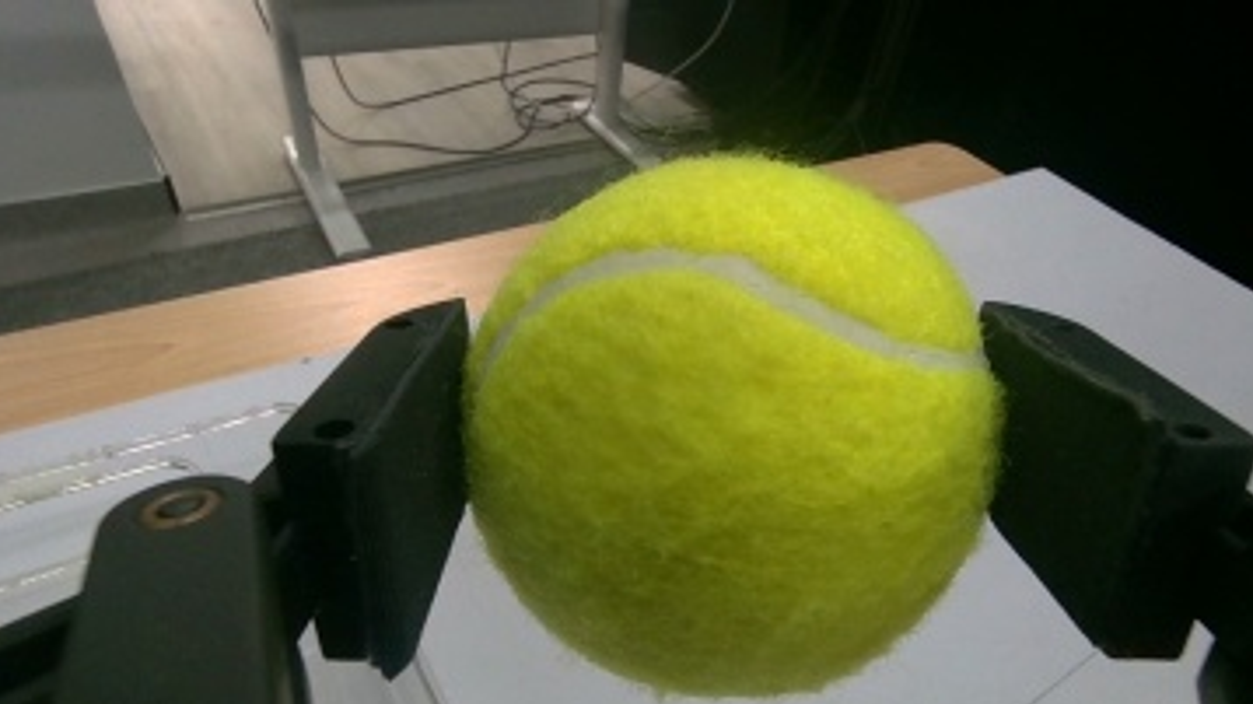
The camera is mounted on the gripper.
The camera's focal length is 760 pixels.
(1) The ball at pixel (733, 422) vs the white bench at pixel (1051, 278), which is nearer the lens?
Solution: the ball
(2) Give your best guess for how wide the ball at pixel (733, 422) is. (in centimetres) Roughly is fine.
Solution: ~7 centimetres
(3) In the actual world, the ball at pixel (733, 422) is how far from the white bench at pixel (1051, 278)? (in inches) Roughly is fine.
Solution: ~20 inches
